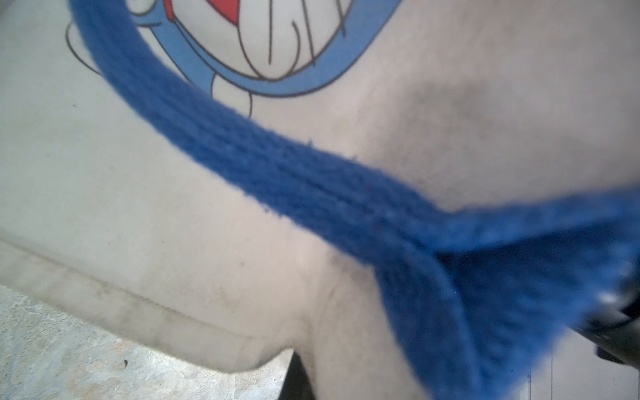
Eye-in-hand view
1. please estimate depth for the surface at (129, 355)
0.216 m
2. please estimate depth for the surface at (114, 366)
0.210 m
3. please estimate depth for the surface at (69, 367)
0.197 m
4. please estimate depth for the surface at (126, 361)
0.214 m
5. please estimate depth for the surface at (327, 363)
0.067 m
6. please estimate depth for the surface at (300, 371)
0.071 m
